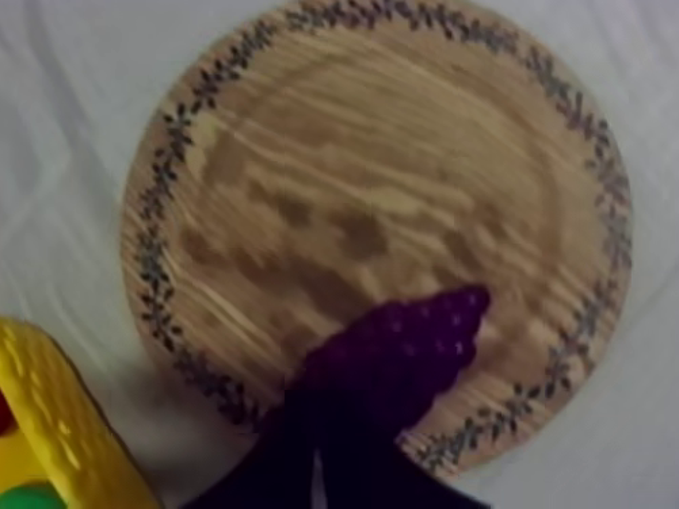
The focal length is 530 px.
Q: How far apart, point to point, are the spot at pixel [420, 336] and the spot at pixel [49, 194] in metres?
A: Around 0.286 m.
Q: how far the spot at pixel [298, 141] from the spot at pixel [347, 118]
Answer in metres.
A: About 0.035 m.
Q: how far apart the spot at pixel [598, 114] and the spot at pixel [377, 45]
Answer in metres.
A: Roughly 0.161 m.
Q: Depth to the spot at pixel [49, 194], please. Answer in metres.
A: 0.351 m.
